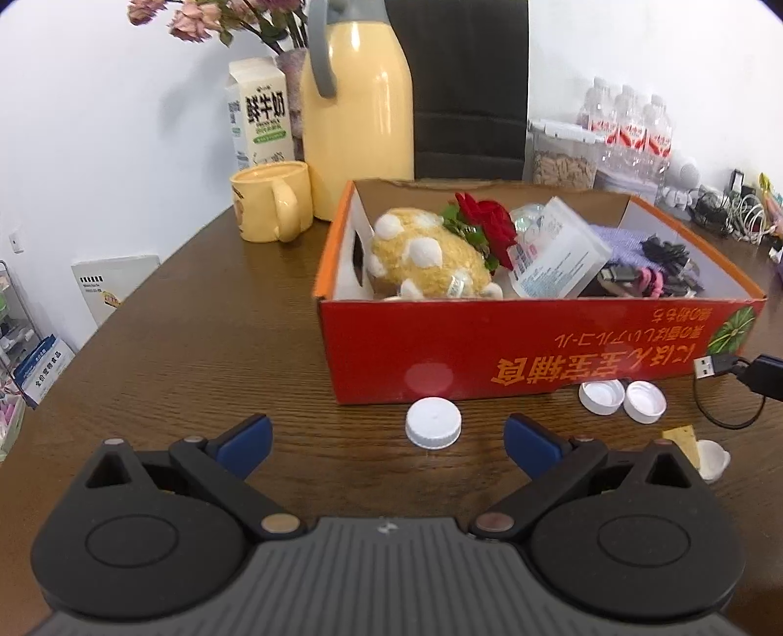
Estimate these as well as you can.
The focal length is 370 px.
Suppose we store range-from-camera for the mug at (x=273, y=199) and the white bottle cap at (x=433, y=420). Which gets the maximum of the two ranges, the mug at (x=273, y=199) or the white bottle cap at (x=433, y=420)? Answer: the mug
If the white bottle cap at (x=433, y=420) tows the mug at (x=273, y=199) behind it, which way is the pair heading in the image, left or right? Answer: right
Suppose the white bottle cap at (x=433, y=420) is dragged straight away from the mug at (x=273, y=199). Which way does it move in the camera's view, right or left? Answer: right
